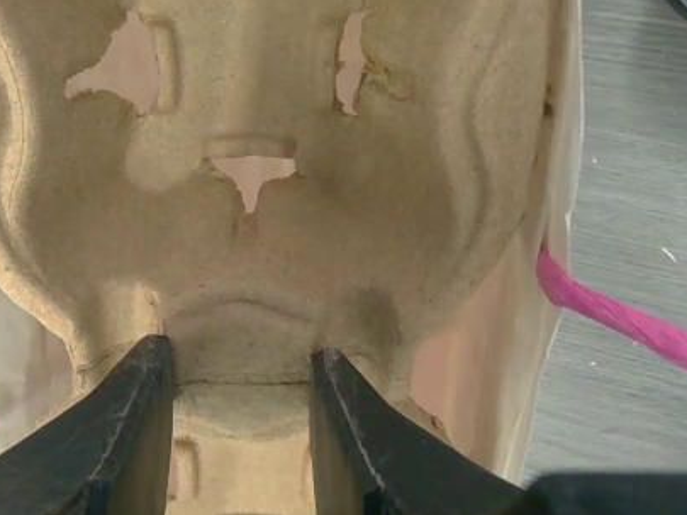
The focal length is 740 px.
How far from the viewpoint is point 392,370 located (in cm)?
15.2

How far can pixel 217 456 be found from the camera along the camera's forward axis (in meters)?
0.152

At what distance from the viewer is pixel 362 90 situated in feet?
0.515

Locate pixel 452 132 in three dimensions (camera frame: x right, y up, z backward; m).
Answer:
(0.018, 0.021, -0.129)

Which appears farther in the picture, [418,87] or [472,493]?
[418,87]

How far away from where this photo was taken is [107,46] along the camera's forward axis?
140mm

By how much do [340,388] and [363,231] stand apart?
1.80 inches

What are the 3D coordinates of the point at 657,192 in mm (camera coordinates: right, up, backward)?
(153, 32, -382)

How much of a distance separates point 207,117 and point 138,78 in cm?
1.7

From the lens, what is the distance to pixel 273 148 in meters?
0.162

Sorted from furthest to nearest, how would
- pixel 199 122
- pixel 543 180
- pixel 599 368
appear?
1. pixel 599 368
2. pixel 199 122
3. pixel 543 180

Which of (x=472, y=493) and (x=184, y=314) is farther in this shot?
(x=184, y=314)

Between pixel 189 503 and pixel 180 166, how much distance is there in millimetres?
73

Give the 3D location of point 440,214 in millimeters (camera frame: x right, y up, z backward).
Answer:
(17, 8, -139)

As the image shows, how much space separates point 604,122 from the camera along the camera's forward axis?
1.233ft

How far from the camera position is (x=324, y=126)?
0.161 m

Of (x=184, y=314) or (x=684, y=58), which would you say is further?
(x=684, y=58)

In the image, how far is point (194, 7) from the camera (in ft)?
0.479

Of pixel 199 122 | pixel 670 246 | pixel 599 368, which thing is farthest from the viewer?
pixel 599 368

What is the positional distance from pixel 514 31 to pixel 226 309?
73mm

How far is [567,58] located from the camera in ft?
0.410

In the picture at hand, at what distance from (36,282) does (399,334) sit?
0.072m

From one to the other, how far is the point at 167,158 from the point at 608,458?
360 mm
